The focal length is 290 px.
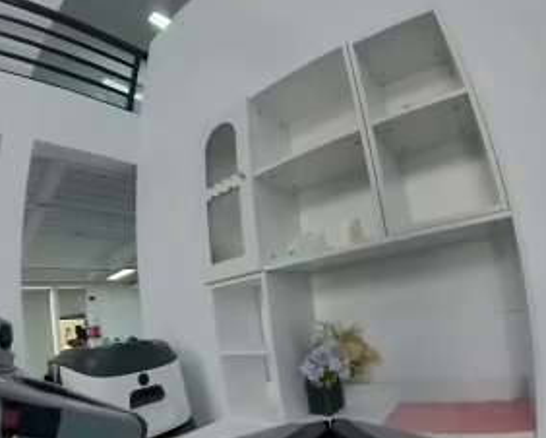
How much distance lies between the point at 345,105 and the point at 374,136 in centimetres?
37.5

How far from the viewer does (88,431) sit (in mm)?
125

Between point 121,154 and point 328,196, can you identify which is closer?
point 328,196

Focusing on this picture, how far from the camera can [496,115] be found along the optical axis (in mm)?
735

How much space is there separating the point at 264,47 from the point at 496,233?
1315 mm

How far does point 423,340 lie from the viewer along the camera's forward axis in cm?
75.7

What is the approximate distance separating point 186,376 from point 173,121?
4.902 feet

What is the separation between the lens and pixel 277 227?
3.306ft

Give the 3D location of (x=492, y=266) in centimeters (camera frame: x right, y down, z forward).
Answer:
(61.8, 11.1, 67.5)

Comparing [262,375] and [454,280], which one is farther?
[262,375]

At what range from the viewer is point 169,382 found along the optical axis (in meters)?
1.17

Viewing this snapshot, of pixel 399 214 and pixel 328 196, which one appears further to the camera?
pixel 328 196

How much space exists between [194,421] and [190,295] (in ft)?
2.26

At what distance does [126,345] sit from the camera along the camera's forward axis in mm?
1135

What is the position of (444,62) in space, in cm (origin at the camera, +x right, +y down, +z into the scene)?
(54.1, -55.7, 86.0)

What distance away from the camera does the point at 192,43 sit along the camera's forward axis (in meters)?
1.92

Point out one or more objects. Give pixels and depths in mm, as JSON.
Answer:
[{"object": "flowers", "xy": [324, 361], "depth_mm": 767}]

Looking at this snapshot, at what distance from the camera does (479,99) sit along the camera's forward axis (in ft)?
1.92
